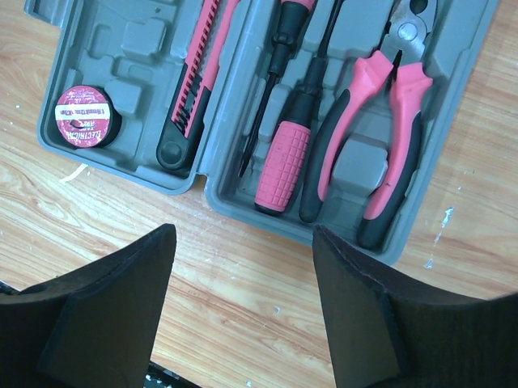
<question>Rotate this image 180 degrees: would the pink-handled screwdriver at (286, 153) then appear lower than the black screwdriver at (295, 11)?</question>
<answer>no</answer>
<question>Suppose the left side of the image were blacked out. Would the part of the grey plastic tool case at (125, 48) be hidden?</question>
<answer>yes</answer>
